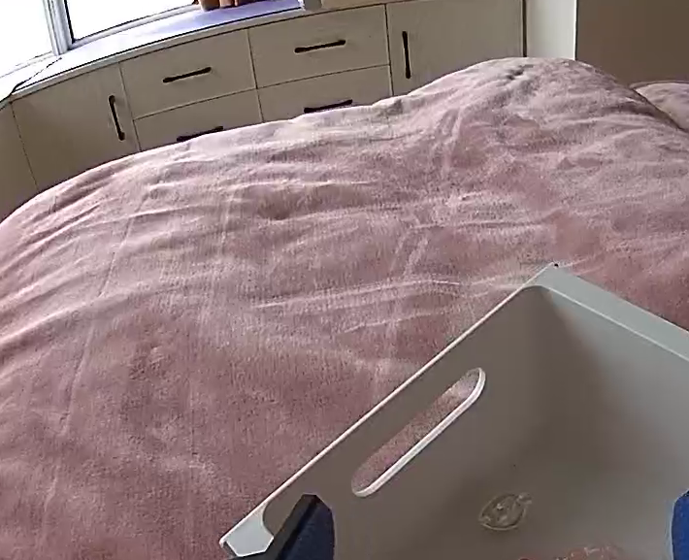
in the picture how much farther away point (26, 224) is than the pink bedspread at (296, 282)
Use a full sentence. The difference in camera distance, point (26, 224) minus the pink bedspread at (296, 282), is 17 cm.
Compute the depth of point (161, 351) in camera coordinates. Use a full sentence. Point (161, 351) has a depth from the camera of 41 cm.
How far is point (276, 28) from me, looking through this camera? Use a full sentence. The distance from the camera to point (276, 28) is 145 cm.
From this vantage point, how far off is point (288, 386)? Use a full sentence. The distance from the camera to point (288, 386) is 36 cm.
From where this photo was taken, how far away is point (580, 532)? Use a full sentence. Relative to the camera, point (580, 532) sits at a depth of 25 cm.
